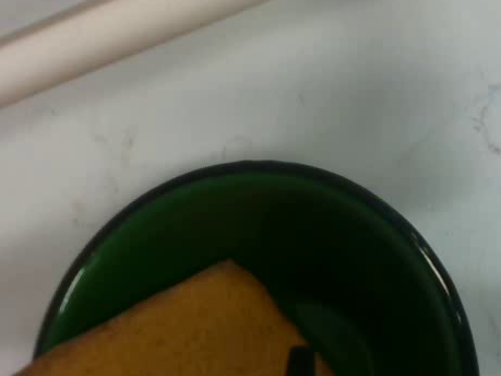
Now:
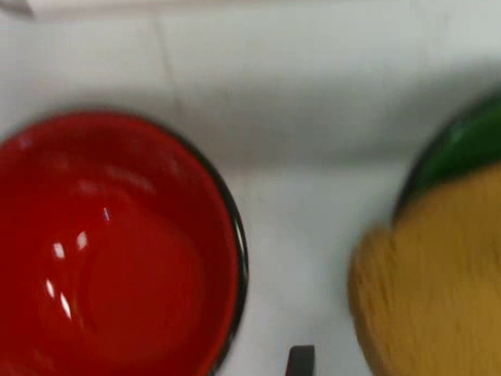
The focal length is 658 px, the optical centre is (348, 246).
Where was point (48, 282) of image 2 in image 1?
out of view
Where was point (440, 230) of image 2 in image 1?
out of view
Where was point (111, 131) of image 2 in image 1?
out of view
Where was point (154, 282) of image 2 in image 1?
out of view
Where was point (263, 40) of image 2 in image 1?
out of view
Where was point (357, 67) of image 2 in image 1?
[48, 216]
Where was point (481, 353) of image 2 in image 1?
out of view
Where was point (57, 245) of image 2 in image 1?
out of view
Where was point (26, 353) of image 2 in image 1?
out of view
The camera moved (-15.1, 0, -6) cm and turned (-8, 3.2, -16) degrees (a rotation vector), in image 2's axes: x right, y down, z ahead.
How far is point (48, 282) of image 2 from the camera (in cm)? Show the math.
Same point in image 1: out of view, so can't triangulate
Estimated depth ≈ 36.1 cm
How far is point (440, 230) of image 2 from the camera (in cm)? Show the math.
Same point in image 1: out of view, so can't triangulate
Estimated depth ≈ 28.0 cm
